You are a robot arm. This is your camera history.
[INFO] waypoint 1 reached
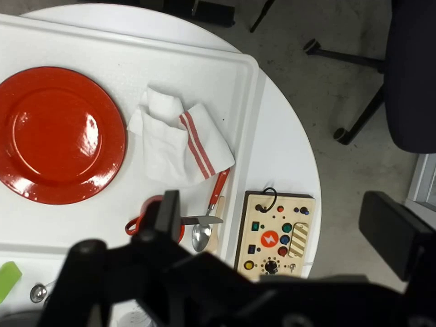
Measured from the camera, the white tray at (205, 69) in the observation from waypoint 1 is 63.4 cm away.
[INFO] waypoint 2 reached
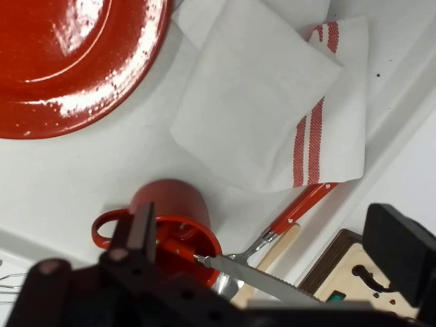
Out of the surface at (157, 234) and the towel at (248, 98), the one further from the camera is the surface at (157, 234).
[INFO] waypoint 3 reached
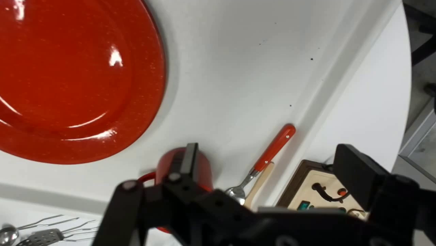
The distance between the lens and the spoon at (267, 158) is 36.4 cm.
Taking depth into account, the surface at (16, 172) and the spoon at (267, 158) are 35.4 cm apart.
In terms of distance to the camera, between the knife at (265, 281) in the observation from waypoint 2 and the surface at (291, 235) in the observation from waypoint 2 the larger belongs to the surface at (291, 235) in the observation from waypoint 2.
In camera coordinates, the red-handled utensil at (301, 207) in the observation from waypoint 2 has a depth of 38.4 cm.
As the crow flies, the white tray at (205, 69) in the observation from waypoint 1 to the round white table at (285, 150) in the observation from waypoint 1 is 23.0 cm.
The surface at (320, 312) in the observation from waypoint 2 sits 9.7 cm from the camera.
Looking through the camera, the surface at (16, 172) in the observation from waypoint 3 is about 34.9 cm away.
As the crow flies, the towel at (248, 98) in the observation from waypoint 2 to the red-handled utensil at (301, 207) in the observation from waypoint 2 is 15.0 cm.
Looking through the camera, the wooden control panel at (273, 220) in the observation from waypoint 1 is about 69.2 cm away.
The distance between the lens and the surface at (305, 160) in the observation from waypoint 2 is 32.3 cm.
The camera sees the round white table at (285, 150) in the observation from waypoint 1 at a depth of 69.4 cm.
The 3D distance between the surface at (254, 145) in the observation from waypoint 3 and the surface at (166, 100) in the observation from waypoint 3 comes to 14.3 cm.
